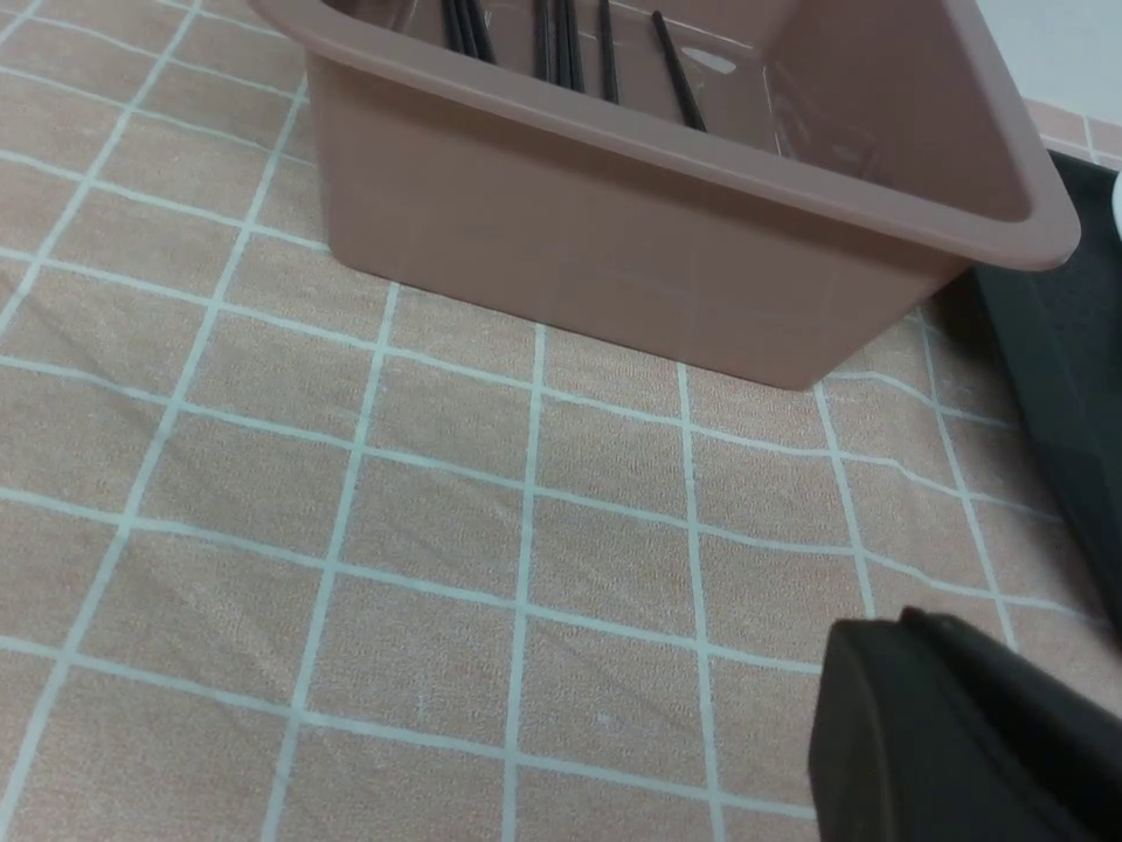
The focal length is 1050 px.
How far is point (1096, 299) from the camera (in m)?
0.425
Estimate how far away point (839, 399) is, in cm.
33.4
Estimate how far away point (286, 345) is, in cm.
27.7
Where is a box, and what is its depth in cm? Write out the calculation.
Pixel: (624, 234)
Endpoints: (323, 195), (1066, 195)
Size in pixels = 1066 - 323 = 743 px
True size ≈ 19.8 cm
Depth = focal length * true size / size in pixels = 1050 * 19.8 / 743 = 28.0 cm
